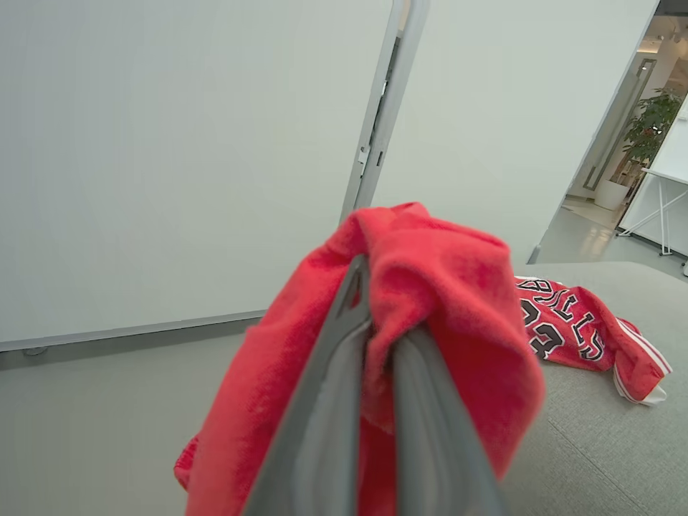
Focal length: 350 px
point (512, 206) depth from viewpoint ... 117.2 cm
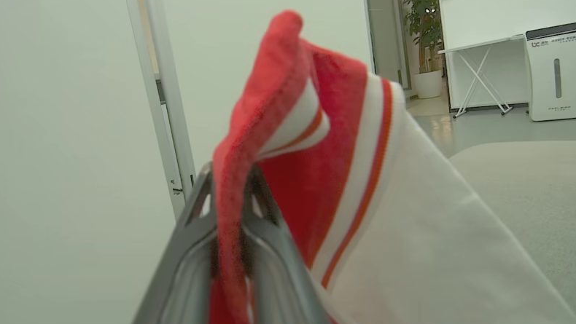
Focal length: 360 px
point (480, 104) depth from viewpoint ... 384.1 cm
